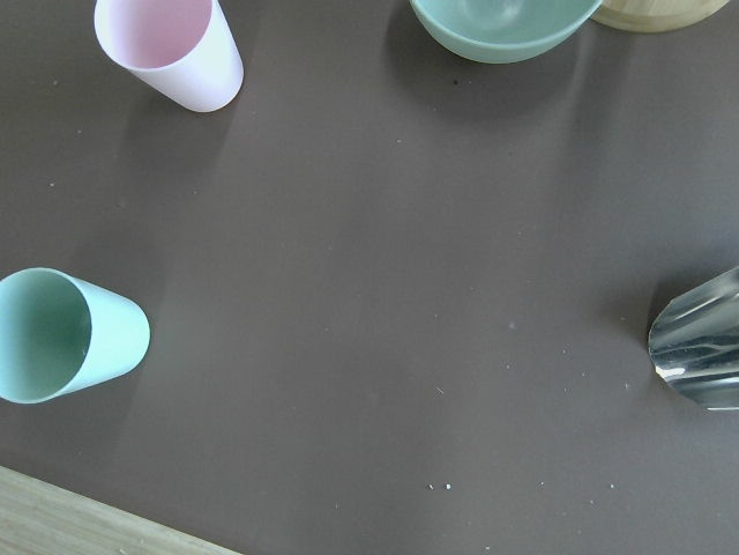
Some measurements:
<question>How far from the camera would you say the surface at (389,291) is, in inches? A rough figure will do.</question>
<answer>Roughly 14in.</answer>
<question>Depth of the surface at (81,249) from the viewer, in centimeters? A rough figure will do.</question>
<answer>The surface at (81,249) sits about 39cm away.</answer>
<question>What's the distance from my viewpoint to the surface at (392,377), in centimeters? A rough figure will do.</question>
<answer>About 36cm from the camera.</answer>
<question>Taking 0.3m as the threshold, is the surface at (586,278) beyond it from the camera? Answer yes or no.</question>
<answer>yes</answer>
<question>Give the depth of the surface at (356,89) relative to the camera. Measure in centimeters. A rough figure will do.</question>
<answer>It's about 39cm away.</answer>
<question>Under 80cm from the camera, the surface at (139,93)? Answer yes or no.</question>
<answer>yes</answer>
